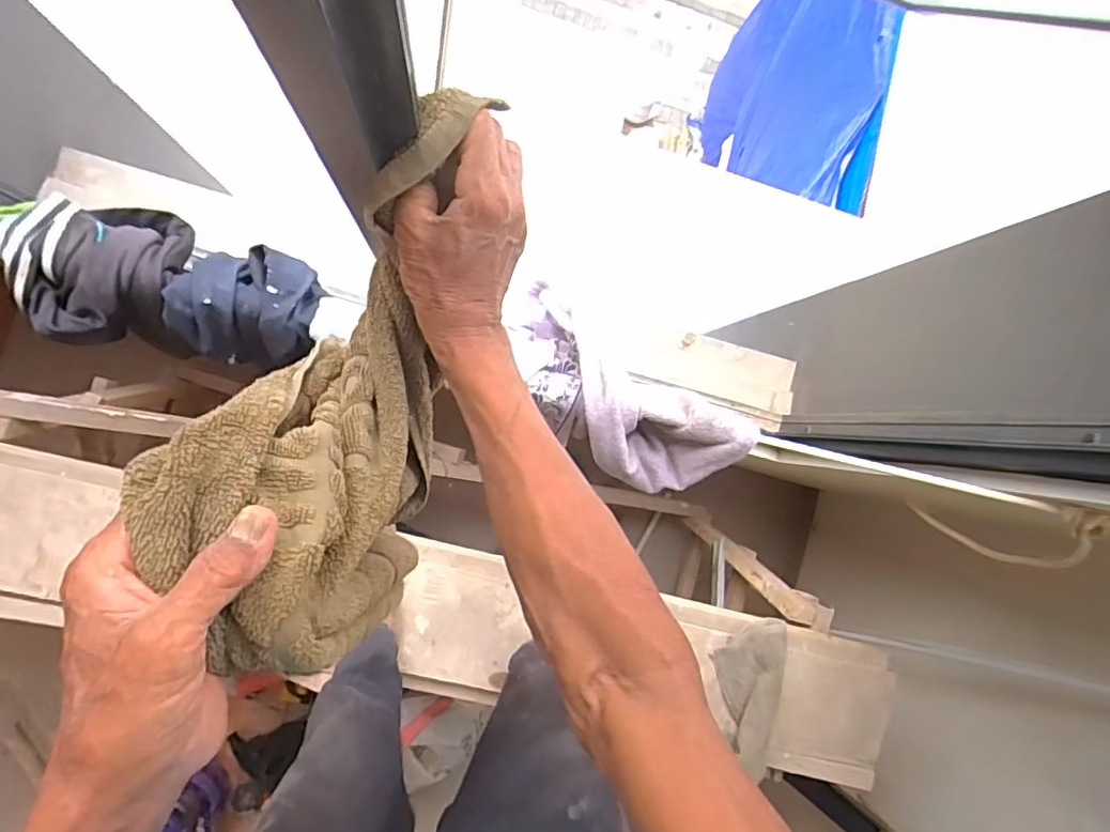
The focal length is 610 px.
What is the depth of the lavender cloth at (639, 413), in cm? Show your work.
Opposite edges: (506, 293), (746, 457)
Real span ≈ 43.6 cm
Apparent span = √((746 − 506)² + (457 − 293)²) = 291 px
Depth = focal length × real span / apparent span = 610 × 43.6 / 291 = 91.4 cm
